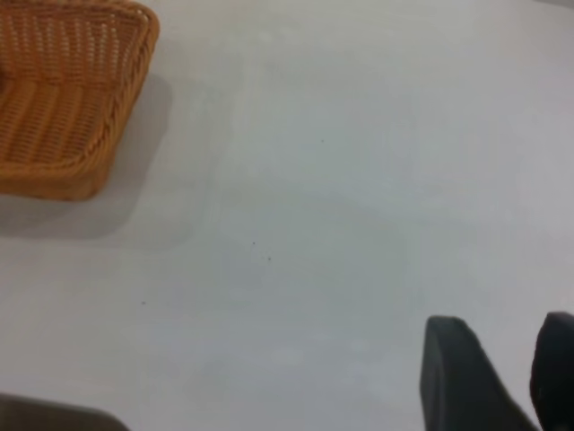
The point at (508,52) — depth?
63.4 cm
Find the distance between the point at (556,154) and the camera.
55.6 cm
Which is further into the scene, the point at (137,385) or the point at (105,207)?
the point at (105,207)
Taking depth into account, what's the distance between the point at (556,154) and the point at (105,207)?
44.2 cm
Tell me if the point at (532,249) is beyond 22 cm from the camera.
yes
